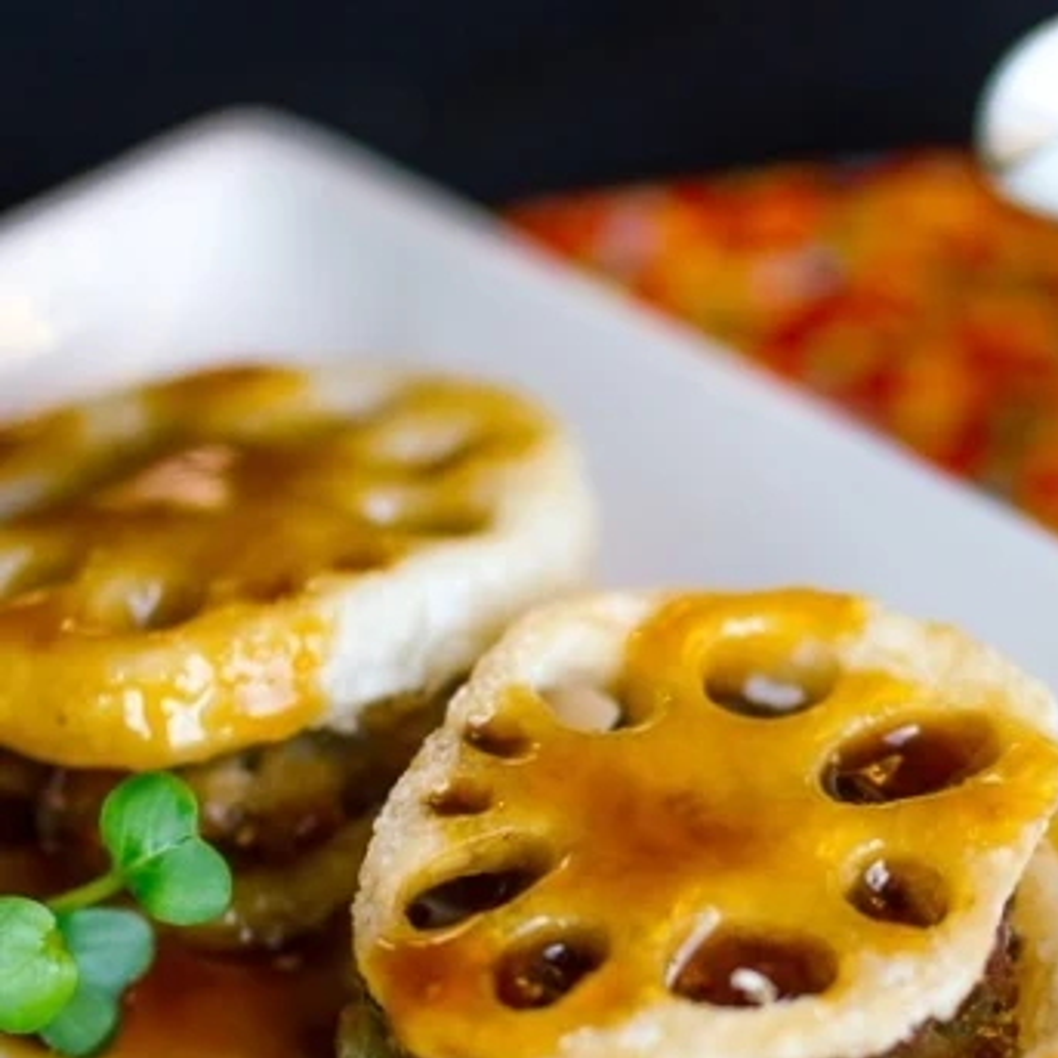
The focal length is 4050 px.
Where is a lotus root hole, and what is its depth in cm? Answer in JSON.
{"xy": [911, 760], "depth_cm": 32.5}
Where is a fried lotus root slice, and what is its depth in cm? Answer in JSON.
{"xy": [701, 840], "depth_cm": 31.0}
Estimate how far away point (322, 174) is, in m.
0.45
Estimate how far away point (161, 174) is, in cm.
44.5
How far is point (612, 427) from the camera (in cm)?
41.5
